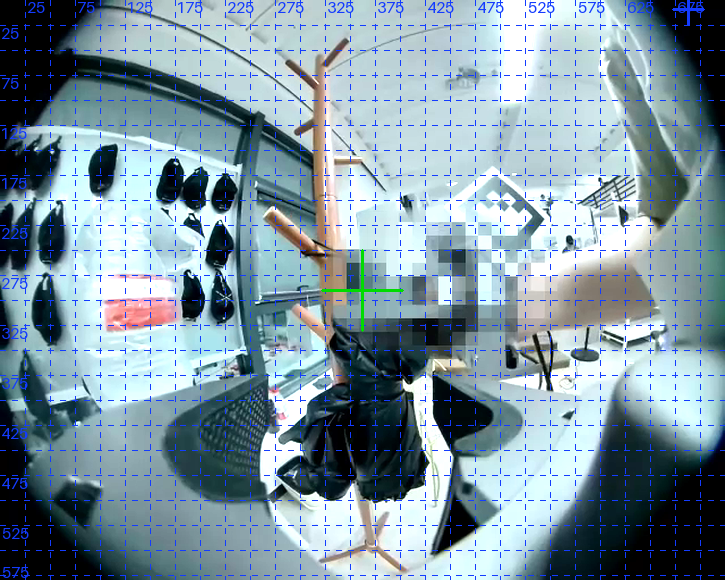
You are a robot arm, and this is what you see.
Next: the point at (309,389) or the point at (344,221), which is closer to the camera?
Should be the point at (309,389).
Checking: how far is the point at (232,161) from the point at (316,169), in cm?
Roughly 135.4cm.
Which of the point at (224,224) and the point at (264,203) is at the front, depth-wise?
The point at (224,224) is the nearer one.
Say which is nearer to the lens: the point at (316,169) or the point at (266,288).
The point at (316,169) sits closer.
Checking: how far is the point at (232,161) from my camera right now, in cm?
Roughly 90.1cm from the viewpoint.
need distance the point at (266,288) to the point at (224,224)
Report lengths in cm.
Around 48.3cm.
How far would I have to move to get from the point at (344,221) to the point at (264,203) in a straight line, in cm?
approx 78.9cm
